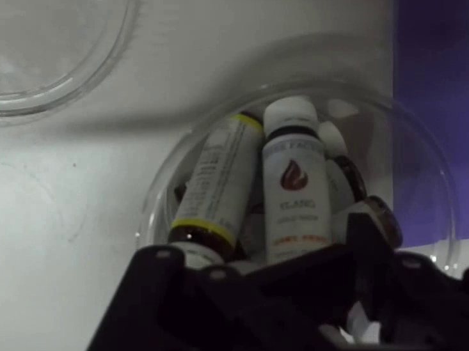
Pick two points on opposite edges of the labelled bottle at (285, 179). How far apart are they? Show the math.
True span ~ 2.3 cm
Endpoints: (263, 181), (326, 178)
Span in the image = sqrt((326 - 263)**2 + (181 - 178)**2) = 63 px
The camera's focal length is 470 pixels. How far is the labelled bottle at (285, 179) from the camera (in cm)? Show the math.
Depth = focal length * true span / span in the image = 470 * 2.3 / 63 = 17.2 cm
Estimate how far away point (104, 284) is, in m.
0.23
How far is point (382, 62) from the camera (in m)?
0.23
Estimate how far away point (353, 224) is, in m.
0.16
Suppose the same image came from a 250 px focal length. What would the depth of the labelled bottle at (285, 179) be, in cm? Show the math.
Depth = focal length * true span / span in the image = 250 * 2.3 / 63 = 9.1 cm
